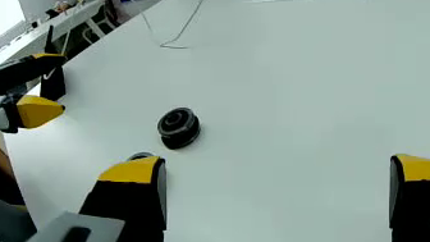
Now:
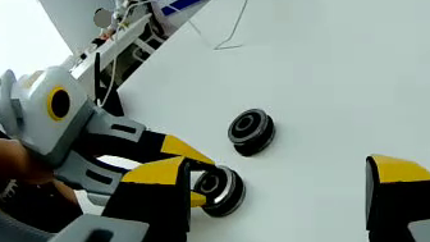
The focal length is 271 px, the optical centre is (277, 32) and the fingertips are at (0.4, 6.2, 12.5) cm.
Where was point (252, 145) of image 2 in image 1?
[177, 139]
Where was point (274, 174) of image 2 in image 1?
[198, 169]
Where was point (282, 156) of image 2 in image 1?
[206, 154]
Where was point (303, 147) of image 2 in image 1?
[228, 148]
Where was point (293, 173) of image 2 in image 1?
[218, 169]
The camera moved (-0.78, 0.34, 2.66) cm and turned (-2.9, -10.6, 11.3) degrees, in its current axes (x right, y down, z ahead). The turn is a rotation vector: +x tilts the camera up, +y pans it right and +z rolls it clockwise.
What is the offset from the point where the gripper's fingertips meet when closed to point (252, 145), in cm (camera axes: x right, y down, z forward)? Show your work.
Same point in image 1: (177, 139)
Lens distortion: too large to triangulate
Depth by eye ~ 22.0 cm
Right of the camera ~ -2.2 cm
Down from the camera ~ 9.7 cm
Offset = (right, down, depth) - fingertips = (-2.2, 9.7, 22.0) - (0.4, 6.2, 12.5) = (-2.6, 3.5, 9.5) cm
Would the fingertips close on that exact spot? no
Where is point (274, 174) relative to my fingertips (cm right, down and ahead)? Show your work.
Same point in image 1: (198, 169)
Lens distortion: too large to triangulate
Depth by eye ~ 19.3 cm
Right of the camera ~ -0.3 cm
Down from the camera ~ 11.2 cm
Offset = (right, down, depth) - fingertips = (-0.3, 11.2, 19.3) - (0.4, 6.2, 12.5) = (-0.7, 5.0, 6.8) cm
Would the fingertips close on that exact spot? no
